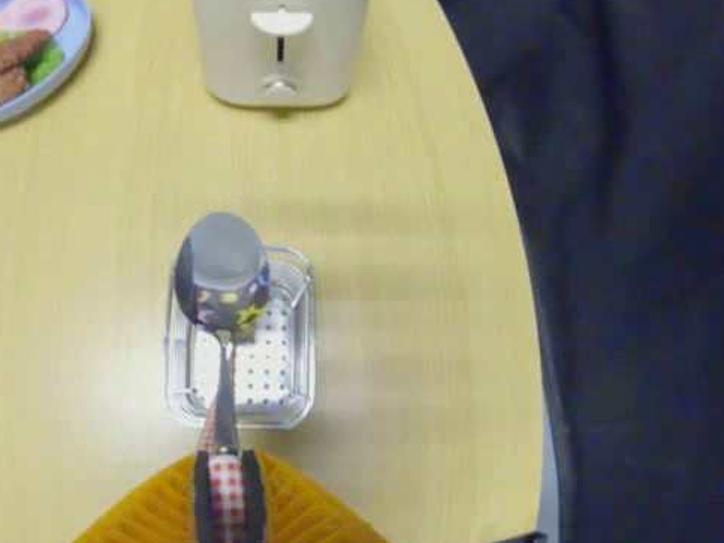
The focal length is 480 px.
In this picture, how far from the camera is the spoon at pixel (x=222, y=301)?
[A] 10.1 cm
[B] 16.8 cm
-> B
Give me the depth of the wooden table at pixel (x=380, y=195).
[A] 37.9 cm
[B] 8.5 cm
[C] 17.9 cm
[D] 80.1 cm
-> A
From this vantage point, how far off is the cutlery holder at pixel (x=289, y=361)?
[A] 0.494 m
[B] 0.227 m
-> B
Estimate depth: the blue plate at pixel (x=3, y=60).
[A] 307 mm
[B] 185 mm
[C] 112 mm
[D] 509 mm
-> A
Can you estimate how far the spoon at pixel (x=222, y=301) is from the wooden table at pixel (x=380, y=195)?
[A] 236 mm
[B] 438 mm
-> A
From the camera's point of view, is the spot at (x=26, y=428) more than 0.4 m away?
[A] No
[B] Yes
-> A
